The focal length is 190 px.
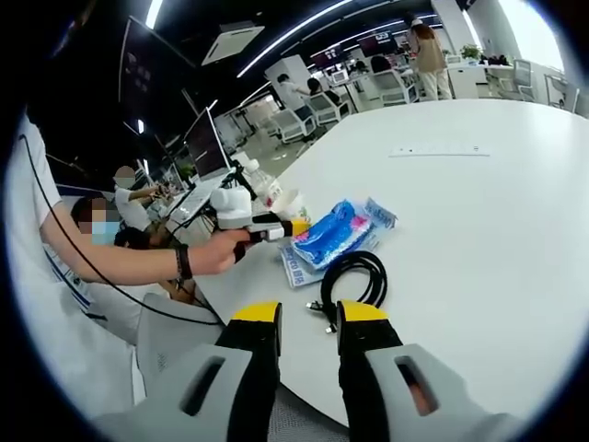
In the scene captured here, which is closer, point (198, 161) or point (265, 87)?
point (198, 161)

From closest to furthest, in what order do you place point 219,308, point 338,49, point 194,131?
point 219,308 → point 194,131 → point 338,49

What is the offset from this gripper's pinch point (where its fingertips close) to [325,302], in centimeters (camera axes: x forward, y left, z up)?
(12.7, -1.9, -7.0)

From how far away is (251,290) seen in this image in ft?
1.18

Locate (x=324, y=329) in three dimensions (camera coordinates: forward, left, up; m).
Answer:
(0.235, -0.028, -0.159)

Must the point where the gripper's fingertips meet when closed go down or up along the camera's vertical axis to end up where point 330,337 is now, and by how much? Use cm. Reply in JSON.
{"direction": "down", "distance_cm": 10.9}

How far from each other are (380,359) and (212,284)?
0.49 meters

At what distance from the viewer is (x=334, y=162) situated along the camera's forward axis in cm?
63.2

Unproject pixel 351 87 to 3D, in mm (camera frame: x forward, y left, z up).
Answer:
(3233, -946, 2540)

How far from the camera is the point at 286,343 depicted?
0.24 m

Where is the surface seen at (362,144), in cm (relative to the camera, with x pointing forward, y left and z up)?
(65.0, -21.0, 25.4)

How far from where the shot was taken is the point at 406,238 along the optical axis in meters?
0.28

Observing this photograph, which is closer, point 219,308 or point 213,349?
point 213,349

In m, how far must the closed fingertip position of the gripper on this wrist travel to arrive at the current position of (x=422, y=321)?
0.16

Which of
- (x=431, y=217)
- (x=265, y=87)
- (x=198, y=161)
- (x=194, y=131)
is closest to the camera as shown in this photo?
(x=431, y=217)

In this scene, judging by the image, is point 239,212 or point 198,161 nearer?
point 239,212

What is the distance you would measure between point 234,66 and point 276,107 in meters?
1.81

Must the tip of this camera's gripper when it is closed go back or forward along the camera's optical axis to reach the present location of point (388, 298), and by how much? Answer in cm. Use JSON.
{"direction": "forward", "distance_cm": 9.7}

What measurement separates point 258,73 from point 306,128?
3689mm

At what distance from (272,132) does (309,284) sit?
4.96 meters

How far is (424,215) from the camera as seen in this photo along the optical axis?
29.3cm

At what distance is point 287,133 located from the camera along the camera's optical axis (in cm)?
314.9

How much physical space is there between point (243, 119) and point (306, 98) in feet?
11.02

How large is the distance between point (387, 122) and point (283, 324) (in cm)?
82.8

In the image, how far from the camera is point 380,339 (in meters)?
0.07

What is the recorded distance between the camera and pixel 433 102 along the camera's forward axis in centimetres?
69.1

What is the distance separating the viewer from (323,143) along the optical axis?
864 mm
